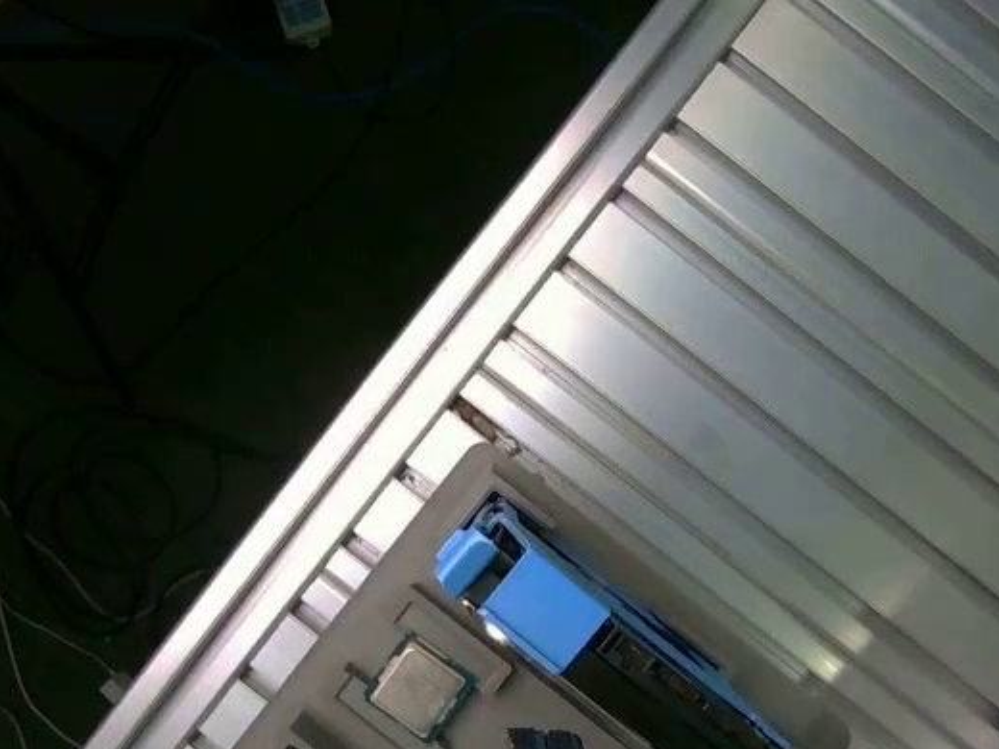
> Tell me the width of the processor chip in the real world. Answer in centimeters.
3.5 cm
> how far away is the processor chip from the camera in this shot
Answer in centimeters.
33.1 cm
